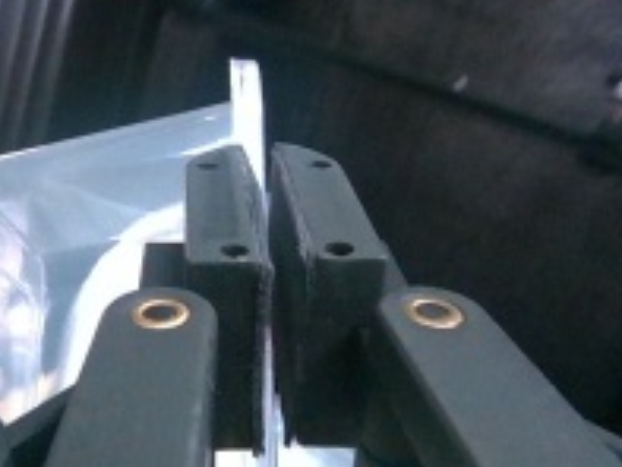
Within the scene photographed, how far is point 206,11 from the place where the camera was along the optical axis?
1.495 m

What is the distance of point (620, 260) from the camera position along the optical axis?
1.288 metres

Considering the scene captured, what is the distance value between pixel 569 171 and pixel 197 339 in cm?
131.9

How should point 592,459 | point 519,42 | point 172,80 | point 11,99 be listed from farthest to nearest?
1. point 11,99
2. point 172,80
3. point 519,42
4. point 592,459

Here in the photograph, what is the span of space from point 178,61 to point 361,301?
1.562 metres

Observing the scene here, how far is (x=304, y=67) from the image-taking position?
1465mm

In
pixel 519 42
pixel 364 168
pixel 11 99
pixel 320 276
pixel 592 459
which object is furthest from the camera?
pixel 11 99

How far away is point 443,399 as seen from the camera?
0.064 meters

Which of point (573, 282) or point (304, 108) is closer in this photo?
point (573, 282)

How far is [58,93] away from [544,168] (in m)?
0.998

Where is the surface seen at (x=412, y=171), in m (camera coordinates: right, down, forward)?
(0.193, -0.125, 1.406)

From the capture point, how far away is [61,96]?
144.7 cm

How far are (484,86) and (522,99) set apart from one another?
7.1 centimetres

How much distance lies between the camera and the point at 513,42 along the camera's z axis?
4.310 ft

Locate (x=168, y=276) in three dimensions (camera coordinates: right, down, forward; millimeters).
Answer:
(-18, 5, 87)

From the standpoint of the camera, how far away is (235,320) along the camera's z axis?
3.24 inches

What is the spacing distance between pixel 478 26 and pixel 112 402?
137.6 cm

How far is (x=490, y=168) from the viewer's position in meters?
1.349

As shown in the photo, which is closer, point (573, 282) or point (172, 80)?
point (573, 282)

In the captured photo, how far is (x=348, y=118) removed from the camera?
4.733 feet

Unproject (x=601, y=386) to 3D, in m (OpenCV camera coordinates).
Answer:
(0.497, 0.264, 1.322)

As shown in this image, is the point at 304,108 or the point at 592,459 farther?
the point at 304,108

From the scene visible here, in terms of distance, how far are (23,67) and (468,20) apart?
175.3cm
